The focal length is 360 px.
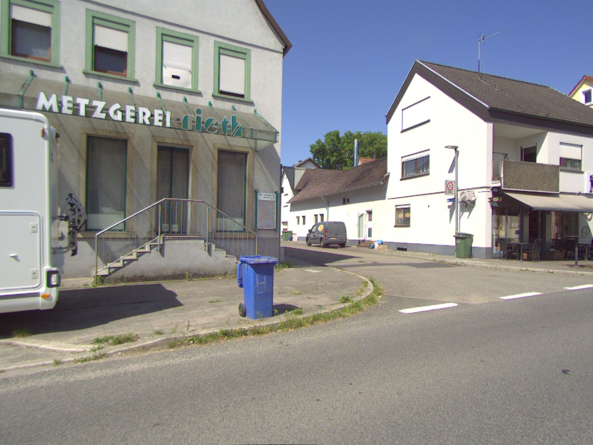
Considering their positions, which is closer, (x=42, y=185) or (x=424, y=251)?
(x=42, y=185)

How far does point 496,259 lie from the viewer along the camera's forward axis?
51.2 feet

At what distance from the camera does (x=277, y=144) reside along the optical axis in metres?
11.6

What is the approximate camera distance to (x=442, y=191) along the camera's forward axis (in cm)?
1917

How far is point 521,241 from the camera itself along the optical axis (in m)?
16.1

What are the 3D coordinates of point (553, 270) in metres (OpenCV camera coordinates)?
(8.73, 1.57, 12.91)

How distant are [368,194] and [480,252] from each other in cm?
969

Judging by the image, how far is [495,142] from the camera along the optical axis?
19.4 meters

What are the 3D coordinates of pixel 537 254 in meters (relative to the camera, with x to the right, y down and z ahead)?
(11.57, 1.47, 18.21)

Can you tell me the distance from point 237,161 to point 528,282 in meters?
8.85

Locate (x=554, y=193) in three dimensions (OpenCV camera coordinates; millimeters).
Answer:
(12090, -1304, 17834)

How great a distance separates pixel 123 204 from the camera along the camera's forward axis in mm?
9418

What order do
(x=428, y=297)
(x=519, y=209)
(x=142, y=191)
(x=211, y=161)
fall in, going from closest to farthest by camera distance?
(x=428, y=297) < (x=142, y=191) < (x=211, y=161) < (x=519, y=209)

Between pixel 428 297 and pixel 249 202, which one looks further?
pixel 249 202

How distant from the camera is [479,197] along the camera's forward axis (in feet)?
55.7

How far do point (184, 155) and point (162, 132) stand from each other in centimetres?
115

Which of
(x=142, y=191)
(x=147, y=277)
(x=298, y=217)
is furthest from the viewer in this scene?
(x=298, y=217)

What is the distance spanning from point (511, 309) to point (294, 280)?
14.5 feet

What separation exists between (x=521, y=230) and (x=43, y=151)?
63.0 ft

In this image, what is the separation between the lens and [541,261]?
14.8 meters

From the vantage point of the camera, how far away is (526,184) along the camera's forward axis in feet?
55.6

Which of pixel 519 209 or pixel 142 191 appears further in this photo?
pixel 519 209

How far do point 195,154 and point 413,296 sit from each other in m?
6.82
